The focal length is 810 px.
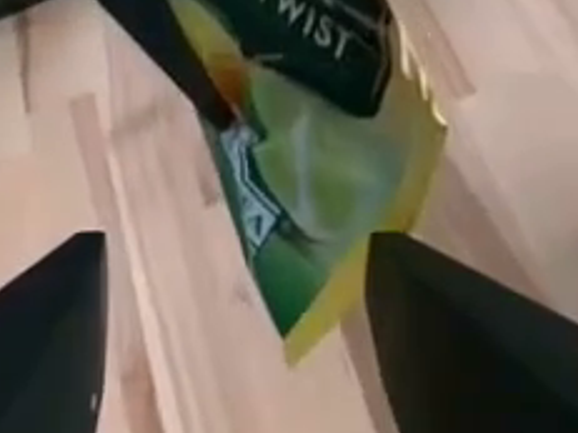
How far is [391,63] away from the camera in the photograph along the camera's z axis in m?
0.106

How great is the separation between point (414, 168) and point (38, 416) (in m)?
0.058

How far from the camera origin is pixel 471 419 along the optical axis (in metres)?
0.083

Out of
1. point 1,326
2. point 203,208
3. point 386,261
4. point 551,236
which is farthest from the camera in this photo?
point 203,208

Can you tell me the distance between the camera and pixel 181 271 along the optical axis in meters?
0.397

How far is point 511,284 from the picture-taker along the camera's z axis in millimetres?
366

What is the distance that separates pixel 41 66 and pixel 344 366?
25.2cm

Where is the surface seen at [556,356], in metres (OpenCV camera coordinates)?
(0.023, 0.012, 0.075)

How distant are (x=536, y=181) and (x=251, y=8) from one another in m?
0.290

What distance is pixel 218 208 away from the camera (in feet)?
1.333

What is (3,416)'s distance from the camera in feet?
0.199

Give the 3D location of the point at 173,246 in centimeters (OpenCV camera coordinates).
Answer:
(-5.8, 1.5, 40.2)

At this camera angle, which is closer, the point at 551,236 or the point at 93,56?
the point at 551,236

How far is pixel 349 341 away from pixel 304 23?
0.268 meters

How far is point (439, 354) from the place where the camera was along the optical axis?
0.088 m

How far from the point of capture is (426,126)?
105 mm

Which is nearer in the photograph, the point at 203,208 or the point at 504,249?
the point at 504,249
